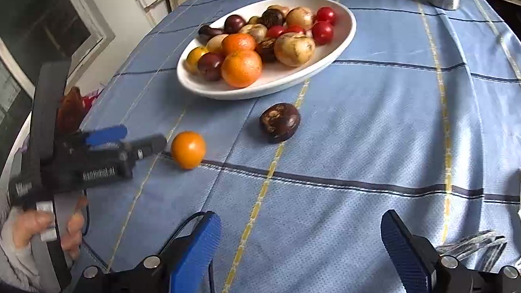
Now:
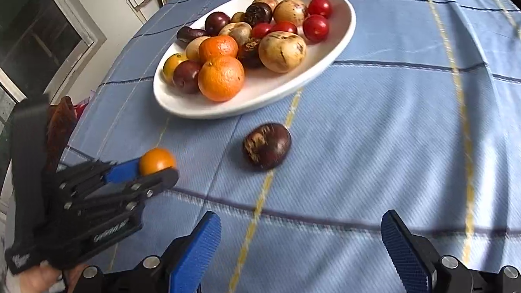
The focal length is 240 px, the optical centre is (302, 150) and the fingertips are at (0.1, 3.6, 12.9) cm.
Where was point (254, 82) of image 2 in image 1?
[269, 73]
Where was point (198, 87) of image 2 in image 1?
[221, 74]
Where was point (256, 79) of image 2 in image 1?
[271, 70]
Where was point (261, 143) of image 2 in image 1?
[276, 117]
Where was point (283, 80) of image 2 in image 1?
[295, 71]
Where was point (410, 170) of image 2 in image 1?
[398, 143]
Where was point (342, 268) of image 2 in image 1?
[342, 218]
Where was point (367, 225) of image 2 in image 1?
[363, 184]
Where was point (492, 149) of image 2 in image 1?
[468, 128]
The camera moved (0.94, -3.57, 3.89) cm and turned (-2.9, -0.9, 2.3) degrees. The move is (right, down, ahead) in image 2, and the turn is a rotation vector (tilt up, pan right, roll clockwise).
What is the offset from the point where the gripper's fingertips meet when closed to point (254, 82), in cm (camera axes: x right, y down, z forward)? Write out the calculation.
In image 1: (269, 73)
Lens distortion: small
Without the rotation = (269, 73) rotated by (2.9, 0.9, -2.3) degrees = (269, 61)
Shift in y = 61 - 82 = -21 px
Pixels from centre = 61 - 150 = -89 px
Depth = (focal length * move down - pixels from centre * move ahead) / shift = (240 * (-3.57) - (-89) * 3.89) / (-21) = (-856.8 - (-346.21)) / (-21) = -510.59 / (-21) = 24.3 cm
Right of the camera: about -5.1 cm
Down from the camera: about -7.2 cm
From the fingertips = (right, down, depth) - fingertips = (-5.1, -7.2, 24.3) - (0.1, 3.6, 12.9) = (-5.2, -10.8, 11.4) cm
Is that point where the fingertips would close? no
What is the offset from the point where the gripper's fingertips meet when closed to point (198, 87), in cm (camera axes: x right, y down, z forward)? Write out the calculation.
In image 1: (221, 74)
Lens distortion: significant, but it mostly cancels in the depth
Without the rotation = (221, 74) rotated by (2.9, 0.9, -2.3) degrees = (221, 64)
Shift in x = 221 - 198 = 23 px
Pixels from centre = 221 - 302 = -81 px
Depth = (focal length * move right - pixels from centre * move ahead) / shift = (240 * 0.94 - (-81) * 3.89) / 23 = (225.6 - (-315.09)) / 23 = 540.69 / 23 = 23.5 cm
Right of the camera: about -11.2 cm
Down from the camera: about -6.8 cm
From the fingertips = (right, down, depth) - fingertips = (-11.2, -6.8, 23.5) - (0.1, 3.6, 12.9) = (-11.3, -10.4, 10.6) cm
Is that point where the fingertips would close? no
